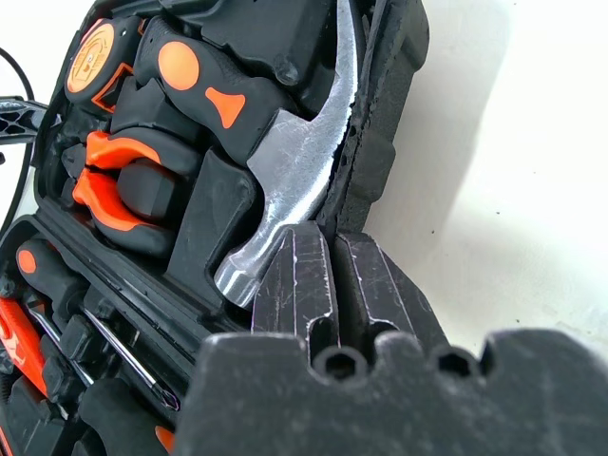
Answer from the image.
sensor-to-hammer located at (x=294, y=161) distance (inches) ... 4.2
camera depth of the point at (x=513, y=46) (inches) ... 4.7
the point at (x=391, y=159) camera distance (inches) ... 4.1
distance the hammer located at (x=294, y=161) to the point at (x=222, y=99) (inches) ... 1.6
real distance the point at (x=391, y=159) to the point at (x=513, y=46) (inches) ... 2.3
